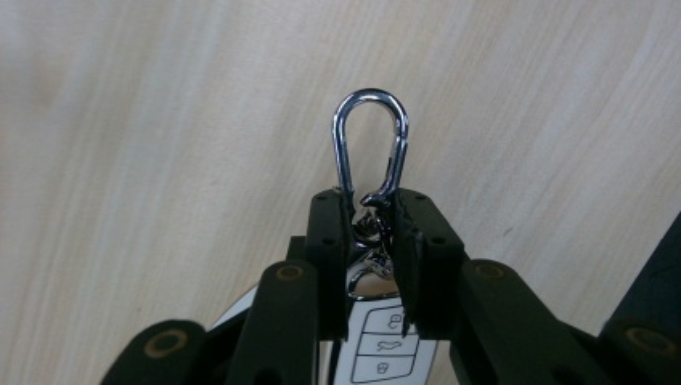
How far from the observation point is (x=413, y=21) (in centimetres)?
12.3

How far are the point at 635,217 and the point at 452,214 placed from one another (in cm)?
7.3

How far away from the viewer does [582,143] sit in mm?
131

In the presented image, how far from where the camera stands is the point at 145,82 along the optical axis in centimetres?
12.8

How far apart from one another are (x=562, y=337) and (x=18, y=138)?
0.183 metres

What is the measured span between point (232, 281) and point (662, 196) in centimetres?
17.5

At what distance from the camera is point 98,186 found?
0.137 metres

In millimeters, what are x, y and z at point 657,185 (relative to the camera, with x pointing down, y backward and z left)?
(-3, -134, -123)

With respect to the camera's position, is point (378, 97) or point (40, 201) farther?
point (40, 201)

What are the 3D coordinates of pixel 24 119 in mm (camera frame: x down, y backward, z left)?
(-28, -132, 120)

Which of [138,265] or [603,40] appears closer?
[603,40]

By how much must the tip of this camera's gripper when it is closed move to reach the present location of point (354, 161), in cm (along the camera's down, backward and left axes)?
(-2.0, -2.0, 0.4)

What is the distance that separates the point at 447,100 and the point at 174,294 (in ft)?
0.444

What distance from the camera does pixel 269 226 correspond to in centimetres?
14.0

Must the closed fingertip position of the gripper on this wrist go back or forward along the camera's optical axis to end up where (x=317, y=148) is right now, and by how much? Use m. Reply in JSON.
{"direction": "forward", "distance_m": 0.019}

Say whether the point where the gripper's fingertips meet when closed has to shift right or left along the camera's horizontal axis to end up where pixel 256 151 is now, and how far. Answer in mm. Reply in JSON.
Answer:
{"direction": "left", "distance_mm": 42}

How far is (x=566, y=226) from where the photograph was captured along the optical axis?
0.454 ft

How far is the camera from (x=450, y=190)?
0.445 ft

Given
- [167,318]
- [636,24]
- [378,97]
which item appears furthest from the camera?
[167,318]

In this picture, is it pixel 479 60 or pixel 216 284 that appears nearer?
pixel 479 60

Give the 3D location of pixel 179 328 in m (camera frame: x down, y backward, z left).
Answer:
(0.023, -0.060, 0.028)

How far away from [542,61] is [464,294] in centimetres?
10.1

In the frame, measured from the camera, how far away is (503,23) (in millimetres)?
123

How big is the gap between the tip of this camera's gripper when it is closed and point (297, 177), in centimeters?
3.6

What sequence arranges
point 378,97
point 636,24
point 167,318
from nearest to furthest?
point 378,97, point 636,24, point 167,318

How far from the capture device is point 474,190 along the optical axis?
135 mm
